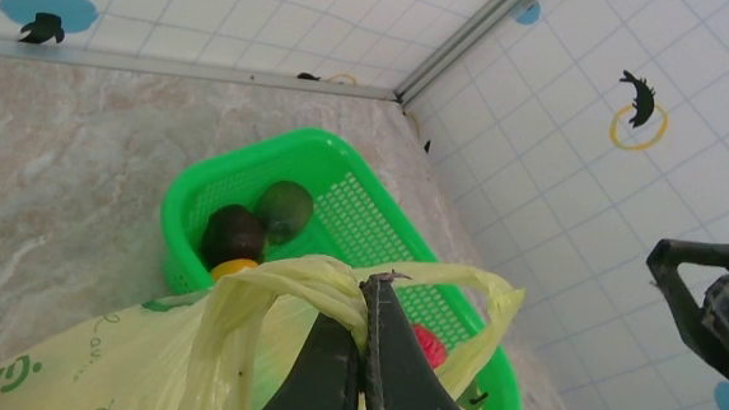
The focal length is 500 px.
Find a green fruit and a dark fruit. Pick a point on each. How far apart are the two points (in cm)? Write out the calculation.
Green fruit: pixel (284, 209), depth ≈ 52.1 cm
Dark fruit: pixel (233, 234), depth ≈ 46.3 cm
Difference in the image plane ≈ 4.2 cm
Depth difference = 52.1 − 46.3 = 5.8 cm
Straight-line distance = √(difference in the image plane² + depth difference²) = √(4.2² + 5.8²) = 7.2 cm
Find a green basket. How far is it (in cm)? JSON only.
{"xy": [358, 226], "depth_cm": 57.9}
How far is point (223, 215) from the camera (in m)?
0.475
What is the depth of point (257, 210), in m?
0.530
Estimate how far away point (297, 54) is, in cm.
76.1
